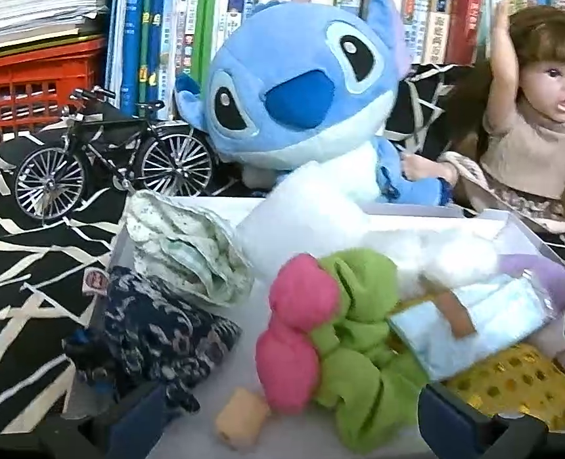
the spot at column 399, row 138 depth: 0.487 m
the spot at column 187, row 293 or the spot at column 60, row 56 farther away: the spot at column 60, row 56
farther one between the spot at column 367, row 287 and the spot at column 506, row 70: the spot at column 506, row 70
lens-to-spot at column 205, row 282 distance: 0.256 m
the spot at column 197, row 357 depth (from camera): 0.223 m
